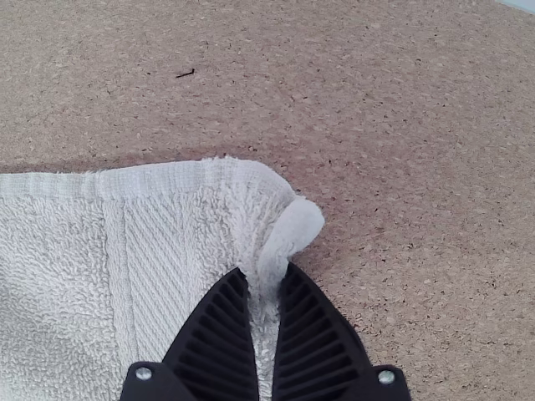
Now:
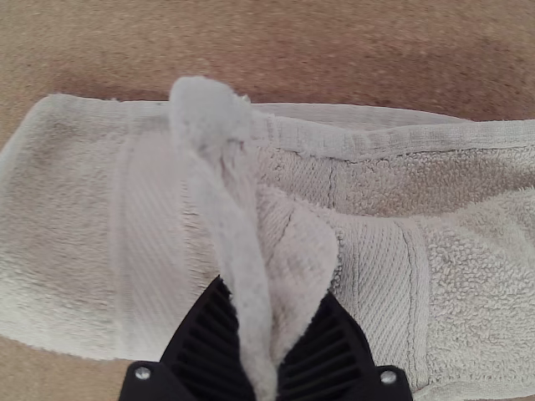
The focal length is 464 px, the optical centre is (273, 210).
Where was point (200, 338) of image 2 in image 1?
on the gripper
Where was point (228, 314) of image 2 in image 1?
moved
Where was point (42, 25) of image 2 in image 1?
out of view
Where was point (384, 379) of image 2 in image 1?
on the gripper
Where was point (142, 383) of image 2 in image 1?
on the gripper
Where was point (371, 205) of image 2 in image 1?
out of view
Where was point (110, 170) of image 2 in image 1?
out of view
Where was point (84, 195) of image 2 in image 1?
out of view
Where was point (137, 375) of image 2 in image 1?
on the gripper
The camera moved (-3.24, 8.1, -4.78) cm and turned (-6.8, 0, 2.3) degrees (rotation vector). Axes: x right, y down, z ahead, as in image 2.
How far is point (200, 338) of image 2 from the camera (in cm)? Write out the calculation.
In image 1: it moves with the camera, so can't triangulate
Depth ≈ 11.0 cm
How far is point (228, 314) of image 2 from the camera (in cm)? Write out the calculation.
In image 1: it moved, so can't triangulate
Depth ≈ 12.1 cm
